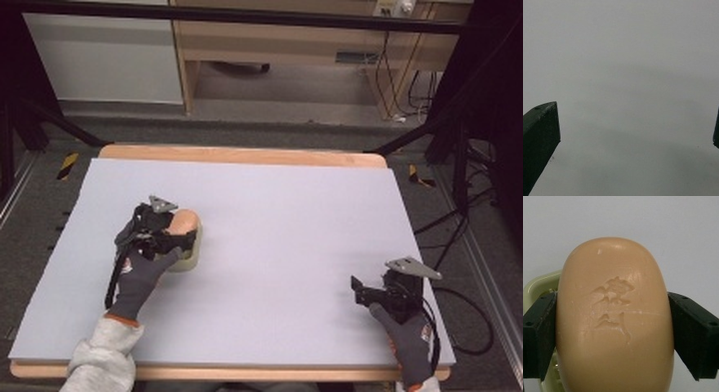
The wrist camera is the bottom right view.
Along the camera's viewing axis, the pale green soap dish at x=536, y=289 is 14.7 cm out.
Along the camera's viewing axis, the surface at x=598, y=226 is 23.1 cm out.
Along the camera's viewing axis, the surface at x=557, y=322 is 8.2 cm out.
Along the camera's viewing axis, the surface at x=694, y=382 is 15.8 cm out.
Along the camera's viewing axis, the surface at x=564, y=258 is 20.1 cm out.
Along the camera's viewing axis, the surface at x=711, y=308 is 19.3 cm out.
